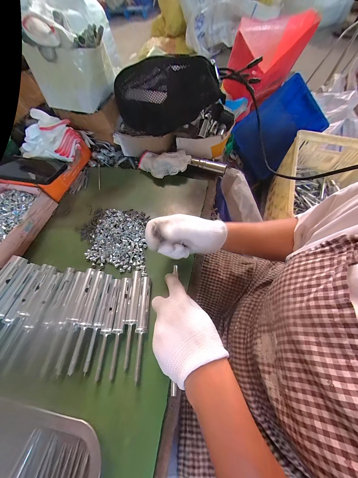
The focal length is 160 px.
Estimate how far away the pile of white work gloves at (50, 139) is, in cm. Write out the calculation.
Opposite edges: (24, 131), (79, 146)
Physical span ≈ 13.7 cm
Span in pixels = √((79 - 24)² + (146 - 131)²) = 57 px
Distance = focal length × physical span / span in pixels = 160 × 13.7 / 57 = 38.5 cm
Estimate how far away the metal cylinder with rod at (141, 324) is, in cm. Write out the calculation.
Opposite edges: (147, 276), (135, 383)
Physical span ≈ 17.4 cm
Span in pixels = √((147 - 135)² + (383 - 276)²) = 108 px
Distance = focal length × physical span / span in pixels = 160 × 17.4 / 108 = 25.8 cm
